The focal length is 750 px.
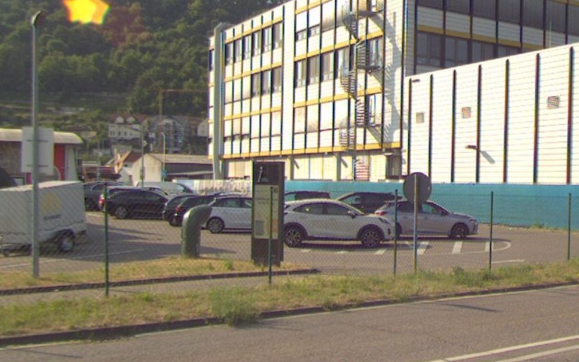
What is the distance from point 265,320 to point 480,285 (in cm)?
437

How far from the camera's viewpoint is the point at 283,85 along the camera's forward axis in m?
69.8

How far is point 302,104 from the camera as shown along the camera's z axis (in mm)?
66096

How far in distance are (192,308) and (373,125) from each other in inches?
1835

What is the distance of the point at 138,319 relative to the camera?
910cm

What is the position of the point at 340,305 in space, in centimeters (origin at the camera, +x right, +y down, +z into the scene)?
(73, 167, 1036)

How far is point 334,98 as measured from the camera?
60.8 meters

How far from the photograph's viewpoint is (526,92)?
40.5m

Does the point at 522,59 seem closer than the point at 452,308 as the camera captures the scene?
No

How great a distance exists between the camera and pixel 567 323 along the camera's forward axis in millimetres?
8739

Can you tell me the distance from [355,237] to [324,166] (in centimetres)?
3838

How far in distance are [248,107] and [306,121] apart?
1354 centimetres

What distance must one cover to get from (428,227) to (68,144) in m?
12.6

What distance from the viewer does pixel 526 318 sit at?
916cm

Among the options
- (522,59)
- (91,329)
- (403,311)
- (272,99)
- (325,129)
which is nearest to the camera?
(91,329)

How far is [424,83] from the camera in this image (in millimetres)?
49548

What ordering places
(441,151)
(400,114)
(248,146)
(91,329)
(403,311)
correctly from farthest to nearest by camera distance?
(248,146), (400,114), (441,151), (403,311), (91,329)

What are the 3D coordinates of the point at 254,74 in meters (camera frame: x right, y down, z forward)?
(-3.26, -10.18, 76.54)

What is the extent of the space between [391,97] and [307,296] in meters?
43.7

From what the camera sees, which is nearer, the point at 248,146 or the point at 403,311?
the point at 403,311

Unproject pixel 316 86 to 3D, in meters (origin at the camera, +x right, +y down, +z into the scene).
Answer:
(2.48, -7.69, 63.81)

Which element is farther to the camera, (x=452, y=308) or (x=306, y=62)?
(x=306, y=62)

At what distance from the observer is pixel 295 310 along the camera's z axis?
10038 mm
